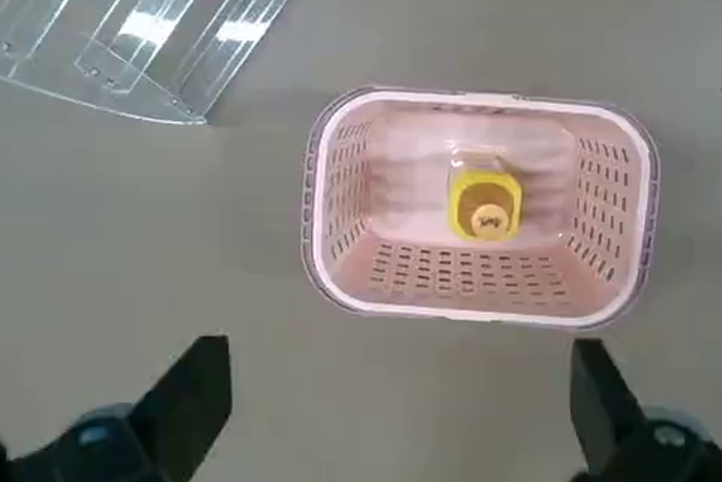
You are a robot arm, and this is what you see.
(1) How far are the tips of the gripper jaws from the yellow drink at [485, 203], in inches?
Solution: Approximately 12.6in.
